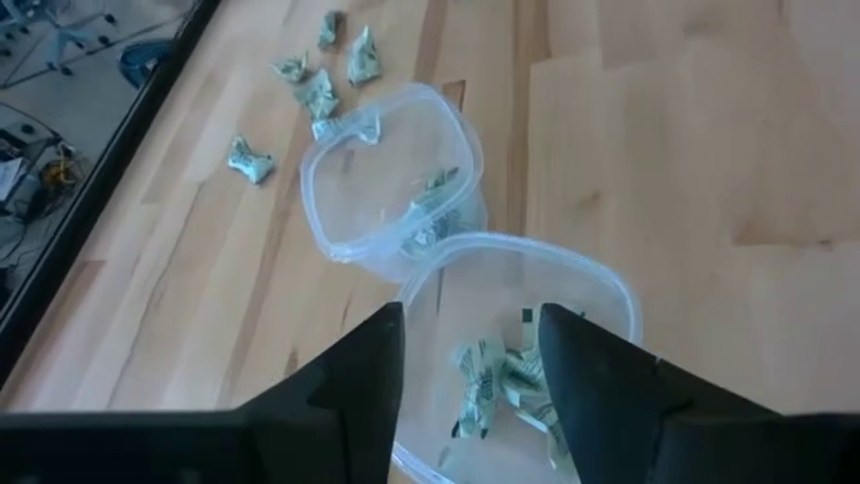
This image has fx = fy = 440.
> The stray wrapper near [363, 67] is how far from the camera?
In camera coordinates, the stray wrapper near [363, 67] has a depth of 13.5 in.
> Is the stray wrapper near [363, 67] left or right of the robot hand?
With respect to the fingers, the stray wrapper near [363, 67] is located on the left.
